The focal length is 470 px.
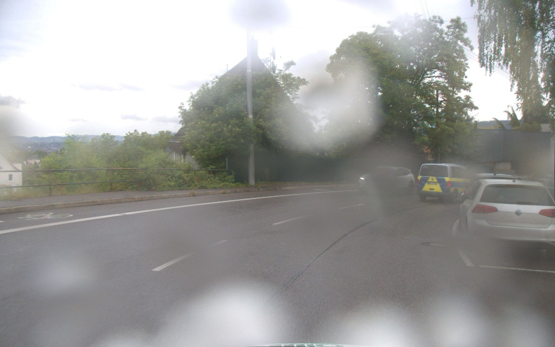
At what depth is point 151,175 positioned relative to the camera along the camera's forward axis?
1915 centimetres

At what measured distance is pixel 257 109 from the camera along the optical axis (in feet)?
87.5

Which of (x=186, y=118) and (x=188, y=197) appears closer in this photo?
(x=188, y=197)

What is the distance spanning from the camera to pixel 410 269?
752 centimetres

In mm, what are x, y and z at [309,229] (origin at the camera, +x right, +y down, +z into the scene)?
(683, 1396, 11698)

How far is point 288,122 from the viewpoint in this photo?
91.7 ft

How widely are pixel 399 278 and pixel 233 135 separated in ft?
62.4

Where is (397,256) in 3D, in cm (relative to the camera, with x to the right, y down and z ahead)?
(211, 149, 855)

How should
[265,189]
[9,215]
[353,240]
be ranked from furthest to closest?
[265,189] → [9,215] → [353,240]

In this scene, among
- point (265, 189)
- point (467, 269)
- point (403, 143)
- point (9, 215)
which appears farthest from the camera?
point (403, 143)

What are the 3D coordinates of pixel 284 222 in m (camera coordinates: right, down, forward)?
(0.06, 1.37, 13.05)

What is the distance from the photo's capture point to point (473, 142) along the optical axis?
4596 centimetres

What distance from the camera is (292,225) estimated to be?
39.8ft

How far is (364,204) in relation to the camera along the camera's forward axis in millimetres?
20004

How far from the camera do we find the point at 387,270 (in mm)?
7333

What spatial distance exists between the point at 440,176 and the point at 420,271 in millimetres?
17445

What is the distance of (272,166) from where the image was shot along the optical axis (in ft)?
93.9

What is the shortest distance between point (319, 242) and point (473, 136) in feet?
132

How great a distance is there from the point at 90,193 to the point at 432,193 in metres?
16.3

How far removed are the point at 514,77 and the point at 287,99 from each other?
1614cm

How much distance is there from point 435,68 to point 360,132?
8.06m

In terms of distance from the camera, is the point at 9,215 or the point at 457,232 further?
the point at 457,232

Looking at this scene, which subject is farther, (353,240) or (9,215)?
(9,215)
